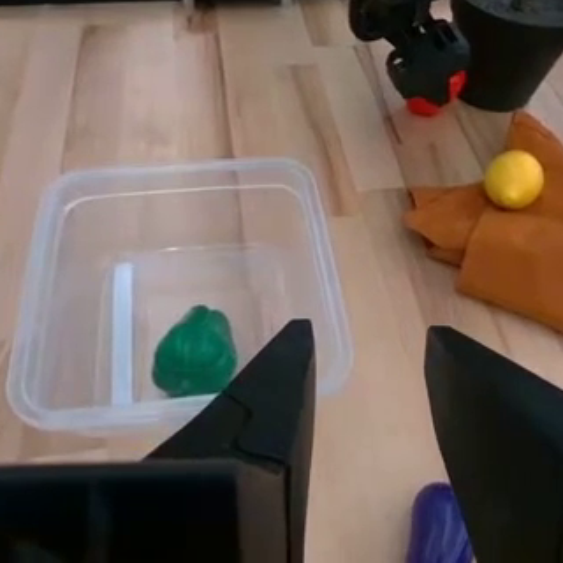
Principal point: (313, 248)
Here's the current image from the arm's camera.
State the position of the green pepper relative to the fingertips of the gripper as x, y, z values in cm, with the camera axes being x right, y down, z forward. (-7.3, 4.1, 19.8)
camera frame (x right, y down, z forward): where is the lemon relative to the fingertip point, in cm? (14.3, -7.7, 32.1)
